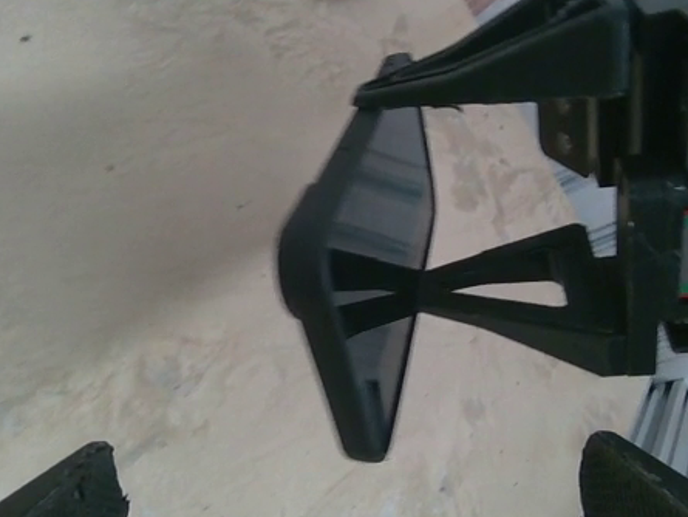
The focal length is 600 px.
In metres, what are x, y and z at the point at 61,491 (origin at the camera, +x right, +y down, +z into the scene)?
(-0.038, 0.031, 0.080)

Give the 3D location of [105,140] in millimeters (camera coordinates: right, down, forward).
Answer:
(-98, -49, 246)

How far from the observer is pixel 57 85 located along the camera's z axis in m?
0.24

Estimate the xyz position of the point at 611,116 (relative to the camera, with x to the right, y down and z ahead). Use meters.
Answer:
(0.085, -0.045, 0.192)

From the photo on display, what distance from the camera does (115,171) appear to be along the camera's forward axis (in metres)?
0.24

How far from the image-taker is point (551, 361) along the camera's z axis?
0.45m

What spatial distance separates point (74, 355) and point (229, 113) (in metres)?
0.15

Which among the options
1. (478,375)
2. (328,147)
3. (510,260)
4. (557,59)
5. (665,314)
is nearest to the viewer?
(557,59)

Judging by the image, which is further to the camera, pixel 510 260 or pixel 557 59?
pixel 510 260

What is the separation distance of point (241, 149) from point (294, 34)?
0.364 feet

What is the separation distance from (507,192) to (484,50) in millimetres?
354

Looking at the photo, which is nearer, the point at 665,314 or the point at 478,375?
the point at 665,314

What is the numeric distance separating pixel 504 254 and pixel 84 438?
0.539 ft

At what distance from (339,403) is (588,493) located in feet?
0.21

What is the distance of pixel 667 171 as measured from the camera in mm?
160

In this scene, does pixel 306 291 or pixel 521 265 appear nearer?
pixel 306 291

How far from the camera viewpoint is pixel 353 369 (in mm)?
140

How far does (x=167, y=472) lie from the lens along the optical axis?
0.21m

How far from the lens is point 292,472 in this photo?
25.1cm

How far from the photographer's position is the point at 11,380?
0.618 feet

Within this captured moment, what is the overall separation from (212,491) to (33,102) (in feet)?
0.53

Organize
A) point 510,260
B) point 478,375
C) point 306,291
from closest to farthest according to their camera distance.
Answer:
point 306,291
point 510,260
point 478,375

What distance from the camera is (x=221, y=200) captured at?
0.28 metres
